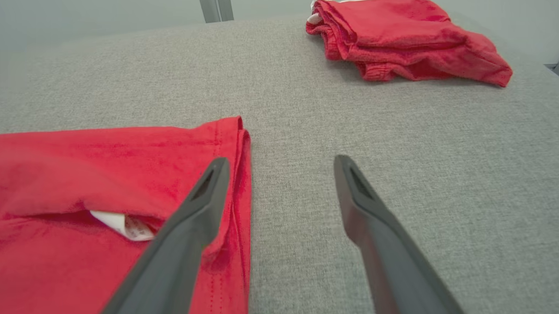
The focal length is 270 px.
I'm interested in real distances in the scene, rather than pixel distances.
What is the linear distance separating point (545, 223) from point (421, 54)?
151 mm

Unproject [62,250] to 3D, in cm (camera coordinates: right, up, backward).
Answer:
(-13.0, -5.6, -15.5)

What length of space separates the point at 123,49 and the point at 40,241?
0.873ft

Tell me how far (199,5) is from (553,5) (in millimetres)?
922

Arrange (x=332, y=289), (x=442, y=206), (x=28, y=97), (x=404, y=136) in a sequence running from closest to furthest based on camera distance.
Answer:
(x=332, y=289), (x=442, y=206), (x=404, y=136), (x=28, y=97)

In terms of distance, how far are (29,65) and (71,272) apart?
335mm

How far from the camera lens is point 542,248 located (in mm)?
151

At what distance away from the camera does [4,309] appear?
0.449 ft

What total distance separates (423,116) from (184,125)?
0.649 feet

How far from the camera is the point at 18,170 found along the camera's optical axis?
6.65 inches

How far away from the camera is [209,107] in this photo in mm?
237

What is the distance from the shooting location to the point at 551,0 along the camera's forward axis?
657mm

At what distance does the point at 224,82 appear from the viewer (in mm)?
261

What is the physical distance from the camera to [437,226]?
16.3cm

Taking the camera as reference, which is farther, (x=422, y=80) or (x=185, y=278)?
(x=422, y=80)

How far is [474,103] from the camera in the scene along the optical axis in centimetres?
23.2

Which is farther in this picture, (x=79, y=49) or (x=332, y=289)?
(x=79, y=49)

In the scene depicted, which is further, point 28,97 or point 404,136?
point 28,97

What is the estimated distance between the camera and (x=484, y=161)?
0.627 ft

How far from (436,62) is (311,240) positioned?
0.19m

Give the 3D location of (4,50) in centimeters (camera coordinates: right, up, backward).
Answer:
(-76.6, 29.4, -67.4)

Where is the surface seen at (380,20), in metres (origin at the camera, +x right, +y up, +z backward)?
(0.096, 0.131, -0.252)

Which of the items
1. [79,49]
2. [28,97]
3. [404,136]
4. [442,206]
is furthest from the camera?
[79,49]
